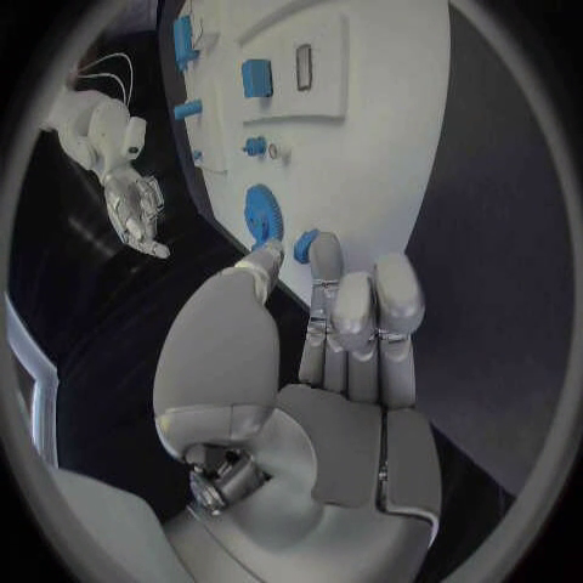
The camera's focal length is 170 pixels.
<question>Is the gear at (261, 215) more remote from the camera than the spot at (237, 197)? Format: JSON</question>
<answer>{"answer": false}</answer>
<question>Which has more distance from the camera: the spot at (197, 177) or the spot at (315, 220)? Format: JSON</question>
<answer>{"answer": "spot at (197, 177)"}</answer>
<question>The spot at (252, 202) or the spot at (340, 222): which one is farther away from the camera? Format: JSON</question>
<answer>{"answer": "spot at (252, 202)"}</answer>
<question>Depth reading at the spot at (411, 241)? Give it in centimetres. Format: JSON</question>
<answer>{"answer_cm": 8.5}</answer>
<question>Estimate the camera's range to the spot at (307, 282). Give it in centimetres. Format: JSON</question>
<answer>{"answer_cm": 19.1}</answer>
